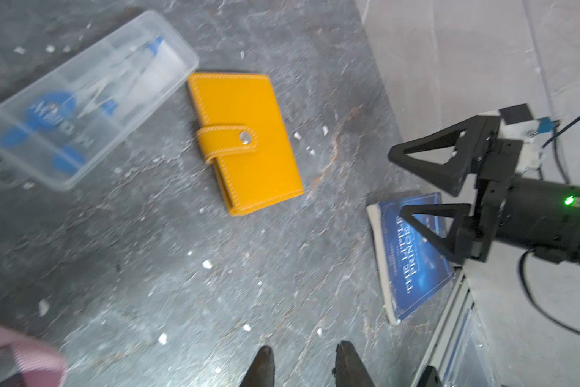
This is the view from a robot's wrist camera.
Input: Measuring the pink strap @ (47, 369)'s sideways offset from the gripper along the camera's left-to-right axis, is it negative or positive?
Output: negative
Input: The pink strap @ (47, 369) gets reached by a sideways scan starting at the image centre if the scan goes which way, right or left?
Output: left
Input: Claim one: the yellow wallet @ (242, 134) sits left of the blue book @ (414, 270). Claim two: the yellow wallet @ (242, 134) sits right of the blue book @ (414, 270). Which claim is true, the first claim or the second claim?
Output: the first claim
Input: To drag a cursor across this photo from the blue book @ (414, 270) to the yellow wallet @ (242, 134), which way would you move the mouse, right or left?
Output: left
Input: If a radar at the camera scanned the scene, which of the pink strap @ (47, 369) or the yellow wallet @ (242, 134) would give the shorter echo delay?
Output: the pink strap
Input: Ranked by vertical place in the image, with rank 1 nearest the top edge, which of the pink strap @ (47, 369) or the yellow wallet @ (242, 134) has the higher-numbered rank?
Output: the pink strap
